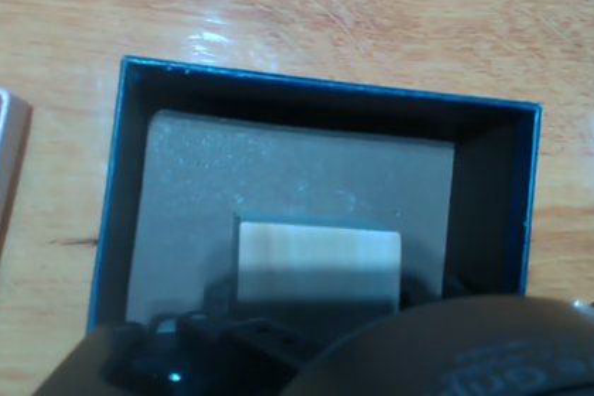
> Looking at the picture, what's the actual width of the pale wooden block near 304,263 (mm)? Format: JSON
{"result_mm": 26}
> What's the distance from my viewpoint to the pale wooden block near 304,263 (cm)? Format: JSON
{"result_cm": 22.4}
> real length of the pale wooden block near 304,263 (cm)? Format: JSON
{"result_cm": 5.7}
